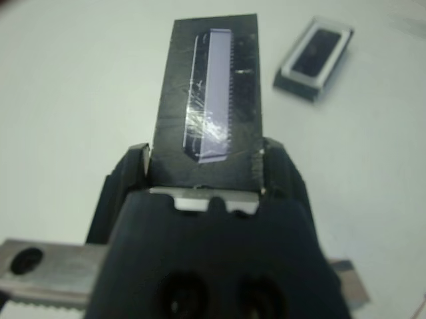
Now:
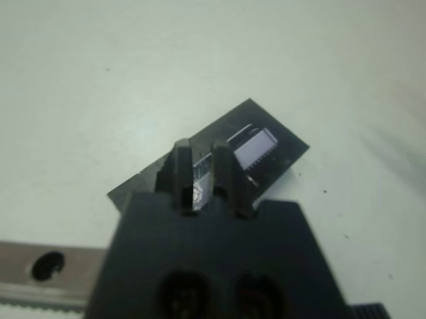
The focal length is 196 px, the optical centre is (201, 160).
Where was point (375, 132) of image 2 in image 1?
[394, 19]
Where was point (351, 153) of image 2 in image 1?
[385, 32]
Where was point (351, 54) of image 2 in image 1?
out of view
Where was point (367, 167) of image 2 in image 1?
[398, 36]
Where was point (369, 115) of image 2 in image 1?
[386, 12]
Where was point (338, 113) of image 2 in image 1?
[367, 15]
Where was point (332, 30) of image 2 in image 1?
out of view
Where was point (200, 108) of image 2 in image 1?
[282, 36]
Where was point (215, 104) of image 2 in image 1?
[290, 30]
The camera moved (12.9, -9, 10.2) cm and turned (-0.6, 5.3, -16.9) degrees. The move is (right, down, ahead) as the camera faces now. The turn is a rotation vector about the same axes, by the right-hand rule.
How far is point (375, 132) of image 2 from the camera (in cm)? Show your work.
In image 1: (394, 19)
Lens distortion: too large to triangulate
Depth ≈ 17.8 cm
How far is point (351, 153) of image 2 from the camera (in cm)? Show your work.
In image 1: (385, 32)
Lens distortion: too large to triangulate
Depth ≈ 16.4 cm
